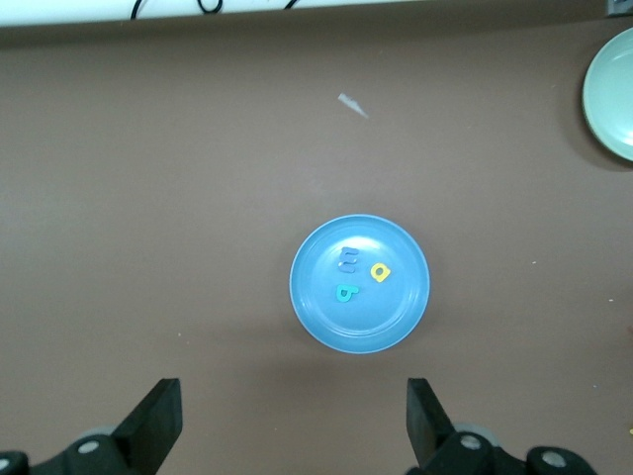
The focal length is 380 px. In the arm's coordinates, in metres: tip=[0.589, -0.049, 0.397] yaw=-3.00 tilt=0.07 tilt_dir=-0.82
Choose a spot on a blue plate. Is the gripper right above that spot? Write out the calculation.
Blue plate: pixel (359, 272)
Spot straight below the gripper: (324, 276)
Gap right in the image ~ 0.050 m
Gap up in the image ~ 0.005 m
Image right, in the arm's axes = (cos(yaw), sin(yaw)) = (cos(-3.00), sin(-3.00)) = (-0.990, -0.141)
Image up, in the arm's axes = (-sin(yaw), cos(yaw)) = (0.141, -0.990)
Move = gap right * image right + gap up * image up = 0.050 * (-0.990, -0.141) + 0.005 * (0.141, -0.990) = (-0.049, -0.012) m
Goal = tip + move = (0.589, -0.049) + (-0.049, -0.012) = (0.540, -0.061) m
Length of the move = sqrt((-0.049)**2 + (-0.012)**2) = 0.050 m
Lined up (within 0.02 m)? 0.050 >= 0.02, so no
